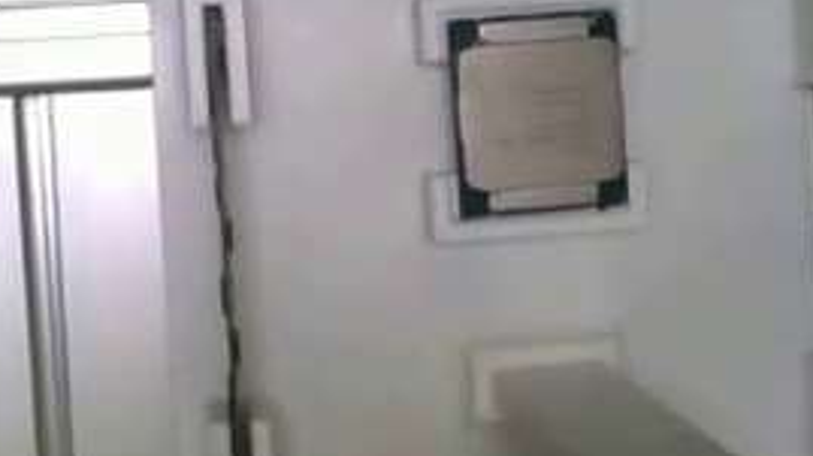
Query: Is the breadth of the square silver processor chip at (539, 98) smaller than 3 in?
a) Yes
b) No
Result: a)
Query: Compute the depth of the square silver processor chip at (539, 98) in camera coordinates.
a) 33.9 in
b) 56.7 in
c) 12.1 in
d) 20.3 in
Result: c)
